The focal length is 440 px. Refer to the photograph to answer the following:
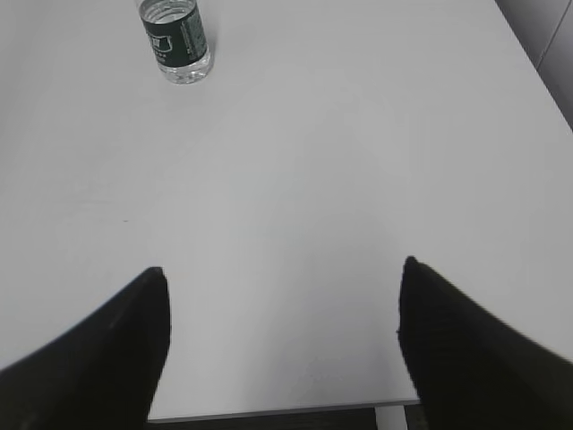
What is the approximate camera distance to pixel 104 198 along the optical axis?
1.344 feet

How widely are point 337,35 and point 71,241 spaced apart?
0.381 metres

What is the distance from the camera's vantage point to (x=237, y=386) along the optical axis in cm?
31.0

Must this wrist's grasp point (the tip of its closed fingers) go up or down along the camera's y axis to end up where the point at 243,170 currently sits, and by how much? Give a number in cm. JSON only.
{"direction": "up", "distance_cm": 5.3}

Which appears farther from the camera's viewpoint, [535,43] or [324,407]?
[535,43]

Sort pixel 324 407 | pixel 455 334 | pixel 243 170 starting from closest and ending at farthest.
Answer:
pixel 455 334, pixel 324 407, pixel 243 170

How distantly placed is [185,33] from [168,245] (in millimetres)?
220

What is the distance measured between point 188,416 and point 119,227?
0.562 feet

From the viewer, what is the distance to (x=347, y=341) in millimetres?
326

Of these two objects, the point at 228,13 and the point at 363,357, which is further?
the point at 228,13

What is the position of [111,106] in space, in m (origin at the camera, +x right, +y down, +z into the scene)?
(-0.193, -0.101, 0.483)

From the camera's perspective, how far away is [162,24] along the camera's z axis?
0.429m

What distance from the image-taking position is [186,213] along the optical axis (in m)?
0.397

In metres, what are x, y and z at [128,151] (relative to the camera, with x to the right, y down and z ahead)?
(-0.161, -0.047, 0.443)

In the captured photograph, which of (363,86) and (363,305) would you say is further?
(363,86)

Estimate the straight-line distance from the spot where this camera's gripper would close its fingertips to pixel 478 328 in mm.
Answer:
52

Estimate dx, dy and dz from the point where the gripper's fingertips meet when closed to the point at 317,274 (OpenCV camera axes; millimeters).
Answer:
(25, 36, 237)

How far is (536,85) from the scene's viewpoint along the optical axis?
47.9 centimetres

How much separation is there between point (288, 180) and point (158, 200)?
0.399ft

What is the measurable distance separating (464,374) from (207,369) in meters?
0.267

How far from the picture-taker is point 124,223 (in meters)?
0.393

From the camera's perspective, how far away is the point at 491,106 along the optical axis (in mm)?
464

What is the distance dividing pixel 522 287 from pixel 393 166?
15.0 cm

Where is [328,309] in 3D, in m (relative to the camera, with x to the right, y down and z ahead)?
(0.031, 0.086, 0.341)

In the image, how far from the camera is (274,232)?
1.254 feet

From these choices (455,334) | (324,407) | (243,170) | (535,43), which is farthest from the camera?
(535,43)

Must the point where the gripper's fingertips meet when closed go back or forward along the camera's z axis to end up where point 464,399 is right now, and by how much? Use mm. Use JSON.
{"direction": "back", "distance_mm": 37}
